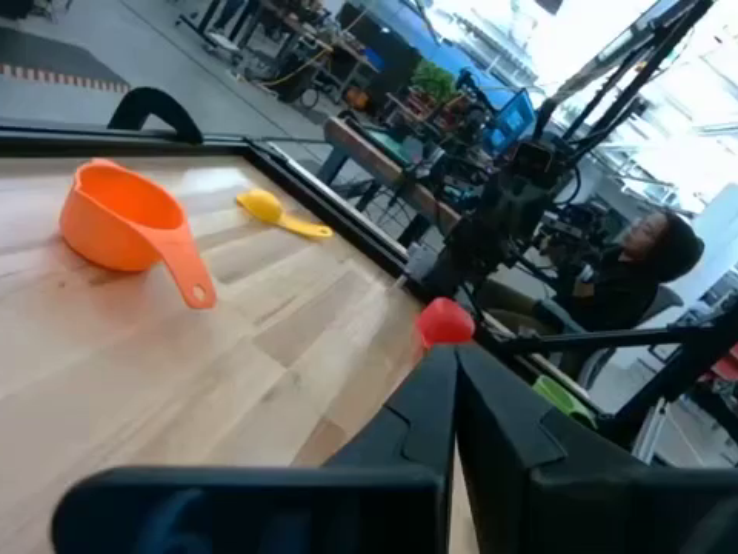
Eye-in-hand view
Operator: The spot at <191, 390>: less than 62 cm from camera?
Robot: Yes
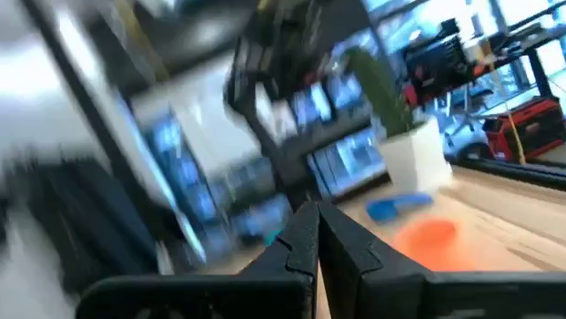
Operator: The spot at <443, 40>: less than 460 cm from camera?
Robot: Yes
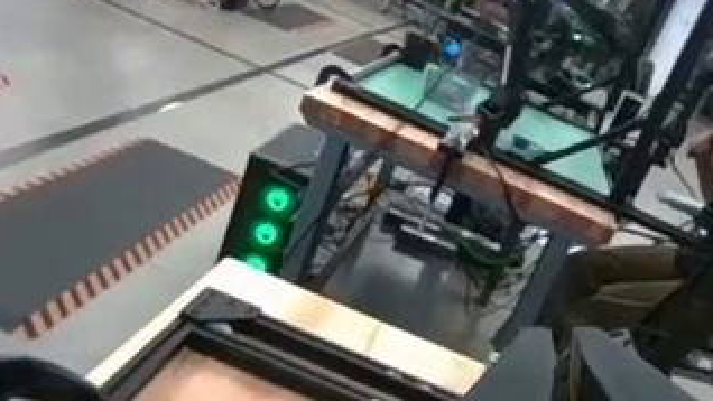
Operator: The spot at <353, 175>: less than 80 cm from camera?
Robot: No
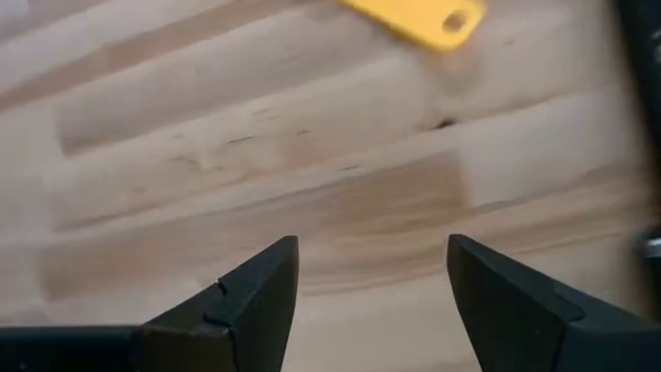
Operator: The spot at <15, 66>: less than 60 cm from camera?
Robot: Yes
